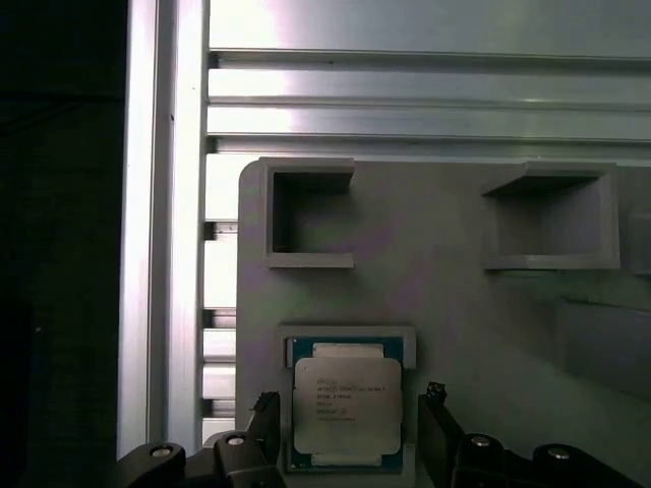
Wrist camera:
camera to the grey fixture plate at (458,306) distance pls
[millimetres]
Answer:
approximately 178 millimetres
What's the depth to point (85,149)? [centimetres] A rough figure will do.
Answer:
approximately 103 centimetres
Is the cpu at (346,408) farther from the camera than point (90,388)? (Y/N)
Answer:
N
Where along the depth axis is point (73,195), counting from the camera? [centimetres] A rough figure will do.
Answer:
approximately 103 centimetres
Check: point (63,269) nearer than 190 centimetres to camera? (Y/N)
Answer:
Y
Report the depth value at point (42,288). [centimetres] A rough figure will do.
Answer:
approximately 102 centimetres
